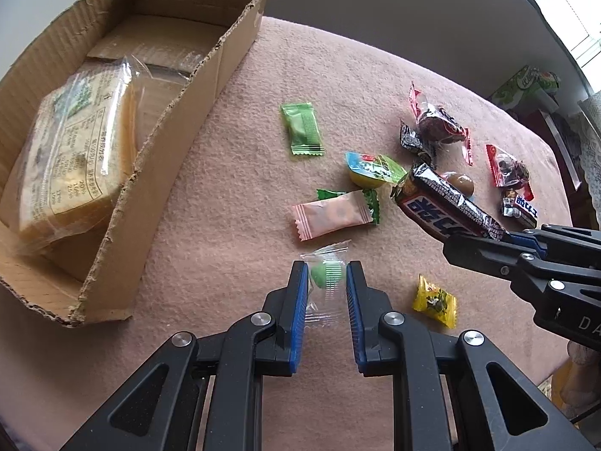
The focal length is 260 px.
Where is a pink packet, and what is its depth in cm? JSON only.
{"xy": [316, 219], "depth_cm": 15.9}
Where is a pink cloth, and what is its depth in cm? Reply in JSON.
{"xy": [226, 244], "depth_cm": 13.9}
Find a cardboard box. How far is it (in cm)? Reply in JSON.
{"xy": [193, 18], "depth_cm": 18.3}
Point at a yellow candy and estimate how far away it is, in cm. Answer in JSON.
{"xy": [432, 301], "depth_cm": 15.7}
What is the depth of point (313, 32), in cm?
23.3
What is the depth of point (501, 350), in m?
0.18
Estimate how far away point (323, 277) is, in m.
0.12
